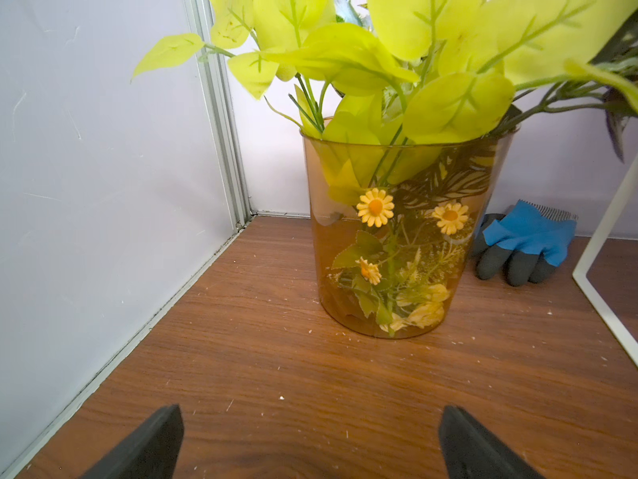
Only counting the approach direction, the blue glove at pixel (522, 240) is forward of the fingertip plane by twenty-five centimetres.
Centering the tool tip on the amber cup at pixel (398, 248) calls for a sideways translation of seven centimetres to the right.
The axial distance from the jaws to the amber cup at pixel (398, 248) is thirteen centimetres.
Measured against the claw, the blue glove at pixel (522, 240) lies right.
